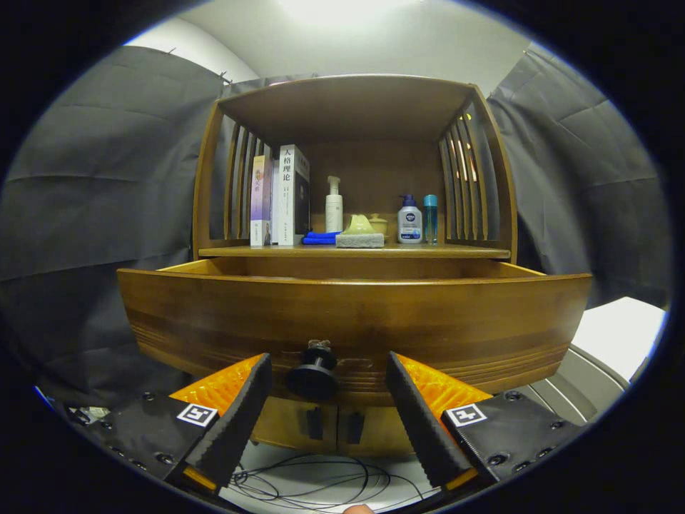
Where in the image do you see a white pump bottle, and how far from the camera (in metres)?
[334, 205], 0.569 metres

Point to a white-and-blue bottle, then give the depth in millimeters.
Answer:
[409, 221], 552 millimeters

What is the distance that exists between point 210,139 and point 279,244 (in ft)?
1.003

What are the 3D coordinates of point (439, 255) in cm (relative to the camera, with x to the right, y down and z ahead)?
(13.9, -0.3, 31.5)

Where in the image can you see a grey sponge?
(359,240)

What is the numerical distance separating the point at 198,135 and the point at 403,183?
1089 millimetres

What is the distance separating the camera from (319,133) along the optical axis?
1.944ft

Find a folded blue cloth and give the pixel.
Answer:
(320, 240)

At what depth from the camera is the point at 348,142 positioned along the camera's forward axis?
65.8 centimetres

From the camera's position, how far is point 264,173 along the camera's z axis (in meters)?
0.481

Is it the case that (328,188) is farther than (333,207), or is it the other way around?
(328,188)

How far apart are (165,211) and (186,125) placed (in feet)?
1.973

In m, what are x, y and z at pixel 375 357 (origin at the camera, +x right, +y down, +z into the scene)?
(0.024, 0.080, 0.149)

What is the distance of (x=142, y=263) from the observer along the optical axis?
2.140 ft

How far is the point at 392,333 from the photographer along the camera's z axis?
14.6 centimetres

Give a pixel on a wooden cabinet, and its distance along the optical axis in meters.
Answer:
[354,178], 0.664 meters

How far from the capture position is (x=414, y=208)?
1.809 ft

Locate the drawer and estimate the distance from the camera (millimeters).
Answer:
(354,321), 146 millimeters

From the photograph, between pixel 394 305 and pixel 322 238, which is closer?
pixel 394 305

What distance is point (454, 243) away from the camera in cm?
54.7

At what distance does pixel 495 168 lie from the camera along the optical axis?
0.987 ft

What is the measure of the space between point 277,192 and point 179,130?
0.913m
